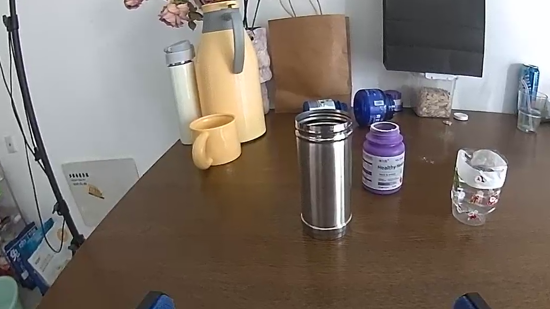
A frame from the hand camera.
Would a camera move just long enough to touch the yellow mug at 215,140 be too short to touch the steel cup at 324,173?
No
With only rightward moves allowed in the camera's view, which of the yellow mug at 215,140 or the steel cup at 324,173 should be moved to close the gap between them?
The yellow mug
Turn the picture a full 360 degrees. Is the steel cup at 324,173 now to the right or left of the yellow mug at 215,140?
Right
If a depth image from this camera shows near things brighter, would the steel cup at 324,173 appear darker than the yellow mug at 215,140?
No
